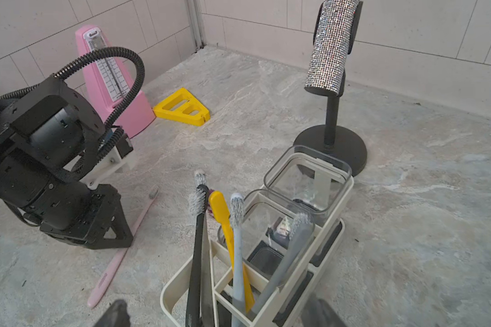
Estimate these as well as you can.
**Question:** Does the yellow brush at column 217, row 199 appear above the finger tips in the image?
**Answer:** Yes

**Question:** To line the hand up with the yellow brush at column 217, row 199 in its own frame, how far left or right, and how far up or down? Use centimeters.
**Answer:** 0.2 centimeters left; 5.7 centimeters down

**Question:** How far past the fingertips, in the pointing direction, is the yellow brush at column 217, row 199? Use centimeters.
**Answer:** 12.9 centimeters

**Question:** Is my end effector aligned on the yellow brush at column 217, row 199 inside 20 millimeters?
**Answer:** No

